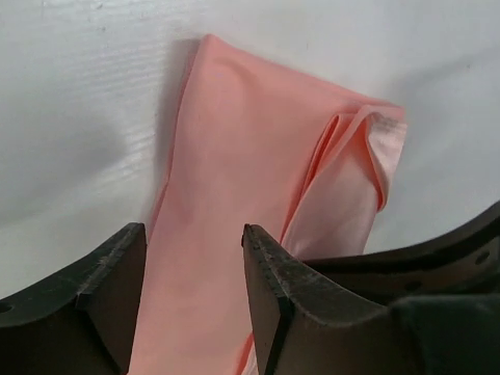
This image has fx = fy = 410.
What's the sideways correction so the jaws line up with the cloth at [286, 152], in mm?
50 millimetres right.
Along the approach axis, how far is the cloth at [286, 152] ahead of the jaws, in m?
Close to 0.082 metres.
